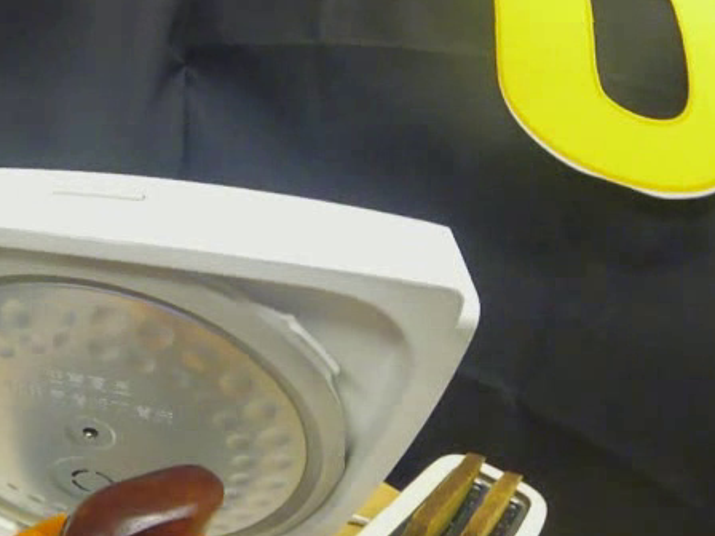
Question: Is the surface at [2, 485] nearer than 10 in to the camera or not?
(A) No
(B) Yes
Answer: (B)

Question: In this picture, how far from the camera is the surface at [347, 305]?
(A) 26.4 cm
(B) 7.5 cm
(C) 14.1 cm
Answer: (C)

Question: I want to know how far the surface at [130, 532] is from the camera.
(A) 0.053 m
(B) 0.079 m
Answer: (B)

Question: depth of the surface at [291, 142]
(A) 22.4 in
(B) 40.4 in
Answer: (A)

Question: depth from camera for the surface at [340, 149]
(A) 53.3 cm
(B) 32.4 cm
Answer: (A)

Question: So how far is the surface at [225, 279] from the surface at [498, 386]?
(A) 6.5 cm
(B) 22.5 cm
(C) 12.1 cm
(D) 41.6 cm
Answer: (D)

